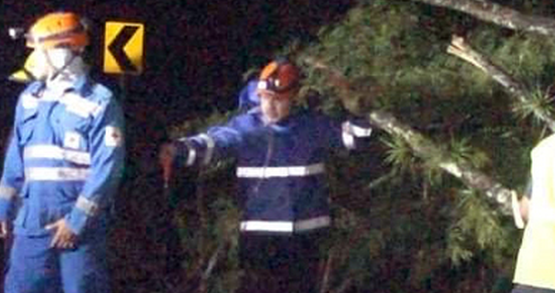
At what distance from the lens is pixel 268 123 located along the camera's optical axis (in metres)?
7.11

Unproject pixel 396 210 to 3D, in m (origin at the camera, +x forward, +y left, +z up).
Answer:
(7.58, -0.62, -0.33)

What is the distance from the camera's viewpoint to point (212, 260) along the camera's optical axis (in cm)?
800

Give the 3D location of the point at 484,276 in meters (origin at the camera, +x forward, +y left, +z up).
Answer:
(7.32, -1.03, -0.65)

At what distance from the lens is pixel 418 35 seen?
792cm

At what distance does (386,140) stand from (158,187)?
3012 millimetres

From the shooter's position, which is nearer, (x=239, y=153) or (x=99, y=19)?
(x=239, y=153)

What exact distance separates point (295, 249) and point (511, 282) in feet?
3.45

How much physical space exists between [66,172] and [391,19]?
85.8 inches

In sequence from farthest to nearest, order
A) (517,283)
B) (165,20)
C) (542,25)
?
(165,20) > (542,25) > (517,283)

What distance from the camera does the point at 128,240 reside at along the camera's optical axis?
9.71 meters

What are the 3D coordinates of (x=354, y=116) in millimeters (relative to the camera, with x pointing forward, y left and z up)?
(7394, -383, 150)

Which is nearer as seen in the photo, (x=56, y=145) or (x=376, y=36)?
(x=56, y=145)

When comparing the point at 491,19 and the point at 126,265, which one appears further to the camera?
the point at 126,265

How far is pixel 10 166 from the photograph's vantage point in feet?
22.6

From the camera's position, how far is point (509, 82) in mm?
6991

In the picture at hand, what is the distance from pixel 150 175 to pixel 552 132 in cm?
379

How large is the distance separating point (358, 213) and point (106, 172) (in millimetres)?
1808

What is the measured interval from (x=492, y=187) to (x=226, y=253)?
6.26ft

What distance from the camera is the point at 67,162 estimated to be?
6.61m

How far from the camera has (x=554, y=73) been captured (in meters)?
7.33

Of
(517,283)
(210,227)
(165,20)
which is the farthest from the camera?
(165,20)

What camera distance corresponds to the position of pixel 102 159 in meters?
6.49
